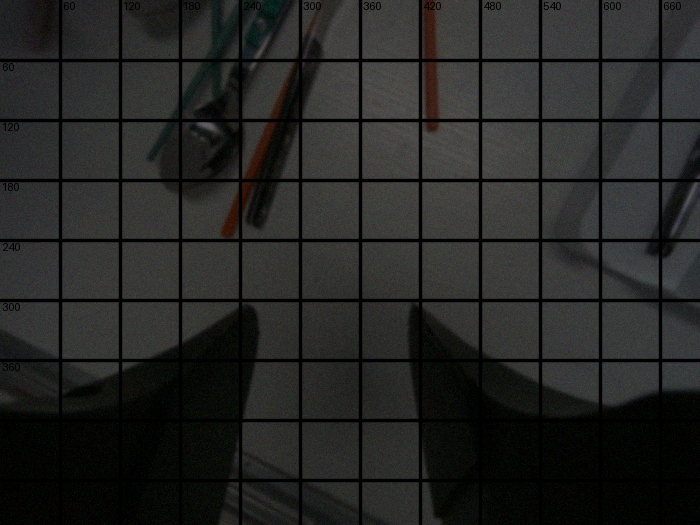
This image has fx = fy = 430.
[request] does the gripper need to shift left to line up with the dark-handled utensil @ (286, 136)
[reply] yes
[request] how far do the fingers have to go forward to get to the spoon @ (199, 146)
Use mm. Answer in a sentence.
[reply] Counting only the direction the gripper points, the spoon @ (199, 146) is ahead of the jaw tips by 129 mm.
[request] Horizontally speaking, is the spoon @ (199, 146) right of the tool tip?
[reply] no
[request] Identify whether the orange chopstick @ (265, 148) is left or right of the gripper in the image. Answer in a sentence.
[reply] Horizontally, the orange chopstick @ (265, 148) is offset from the gripper to the left.
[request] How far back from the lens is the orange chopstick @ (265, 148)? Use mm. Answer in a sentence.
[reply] From the lens, the orange chopstick @ (265, 148) is about 263 mm away.
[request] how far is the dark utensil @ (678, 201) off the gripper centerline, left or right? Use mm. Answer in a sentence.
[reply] The horizontal offset in the image from the tool tip to the dark utensil @ (678, 201) is 189 mm right.
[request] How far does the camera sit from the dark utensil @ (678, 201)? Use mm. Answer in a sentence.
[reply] The dark utensil @ (678, 201) has a depth from the camera of 237 mm.
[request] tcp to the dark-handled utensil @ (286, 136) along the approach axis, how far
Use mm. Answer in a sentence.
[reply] Measured along the approach axis, the fingertips are short of the dark-handled utensil @ (286, 136) by 141 mm.
